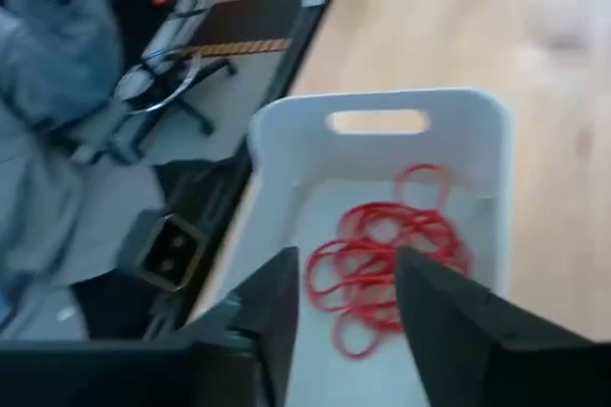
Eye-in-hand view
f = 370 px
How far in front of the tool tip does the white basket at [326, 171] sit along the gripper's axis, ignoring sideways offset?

6.4 inches

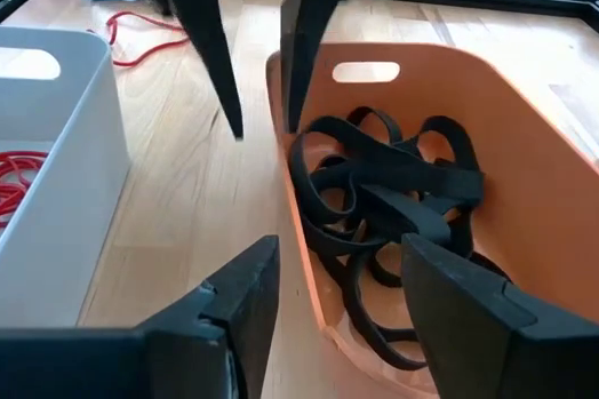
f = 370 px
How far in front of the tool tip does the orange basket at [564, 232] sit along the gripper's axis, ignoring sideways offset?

3.0 inches

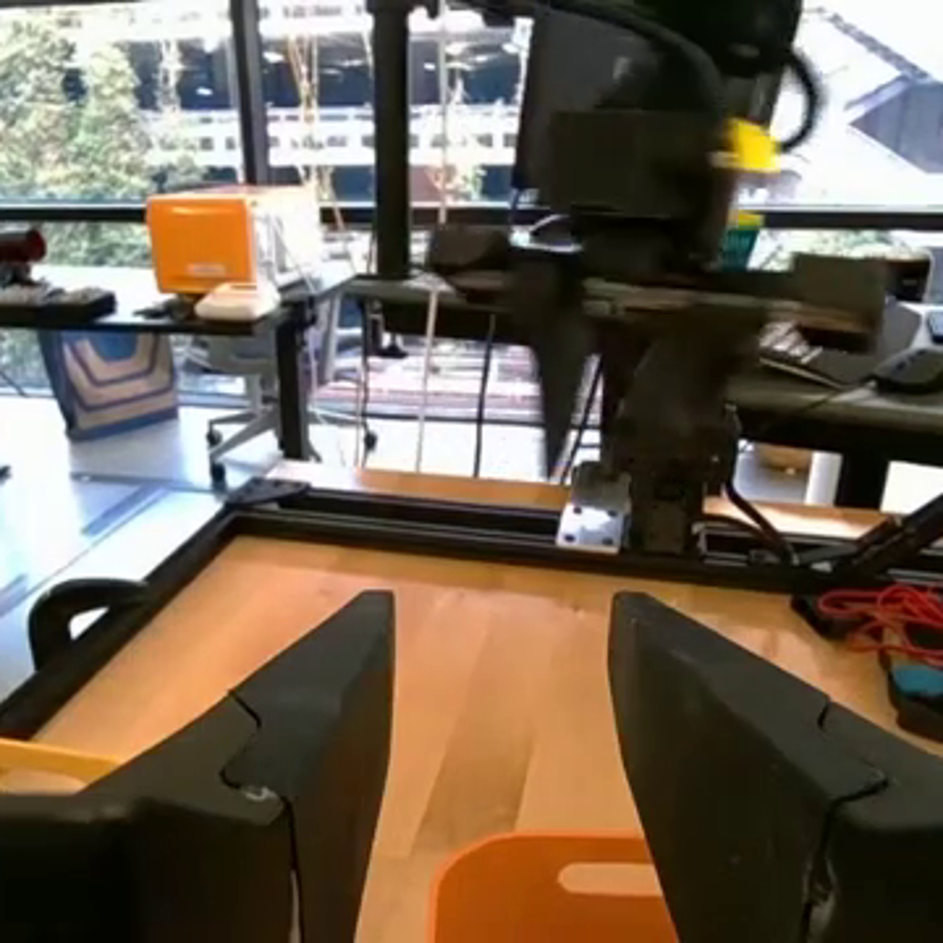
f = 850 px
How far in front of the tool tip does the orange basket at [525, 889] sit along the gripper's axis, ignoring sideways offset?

5.9 inches

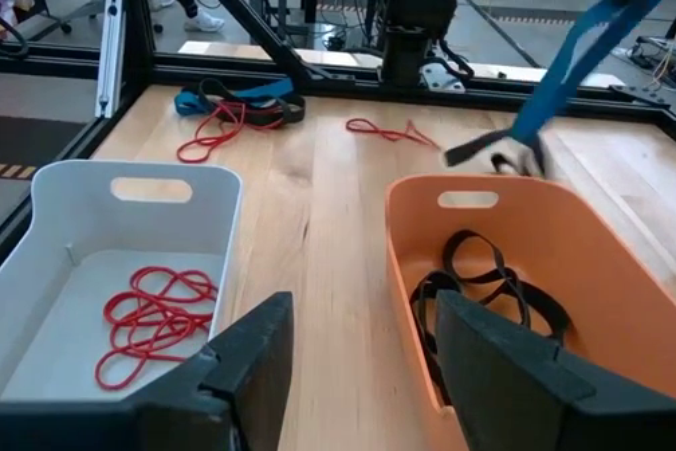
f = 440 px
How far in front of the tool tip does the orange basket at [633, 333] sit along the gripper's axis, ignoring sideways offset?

5.0 inches

